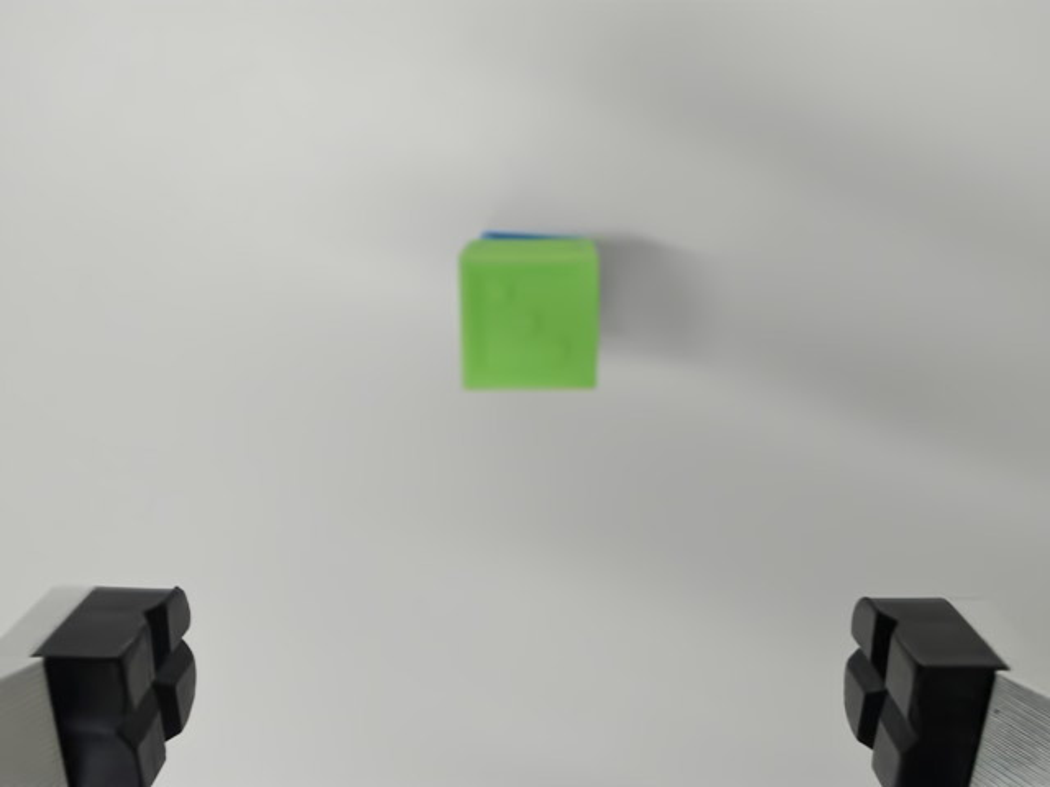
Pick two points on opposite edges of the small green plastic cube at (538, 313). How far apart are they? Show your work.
Actual size ≈ 5.3 cm
Edges: (462, 315), (598, 312)
Size in the image = √((598 − 462)² + (315 − 312)²) = 136 px
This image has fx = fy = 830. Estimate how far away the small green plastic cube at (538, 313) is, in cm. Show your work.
Depth = focal length × actual size / size in the image = 830 × 5.3 / 136 = 32.3 cm
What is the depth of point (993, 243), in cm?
41.8
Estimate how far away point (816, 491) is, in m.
0.46
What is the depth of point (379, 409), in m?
0.44
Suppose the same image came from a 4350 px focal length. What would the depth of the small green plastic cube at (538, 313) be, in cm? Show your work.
Depth = focal length × actual size / size in the image = 4350 × 5.3 / 136 = 169.5 cm
